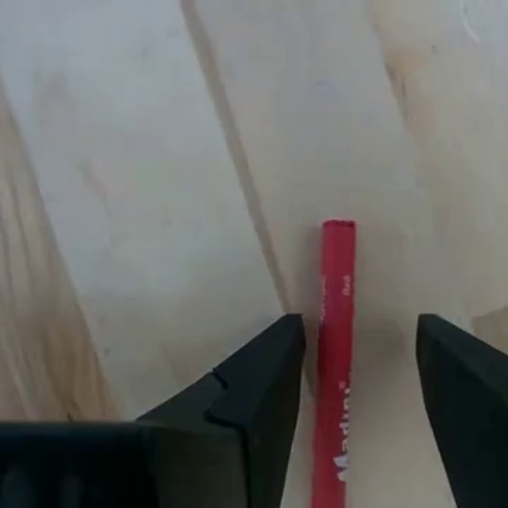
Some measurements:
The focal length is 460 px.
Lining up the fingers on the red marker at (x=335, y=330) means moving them 7 mm left and 10 mm up.
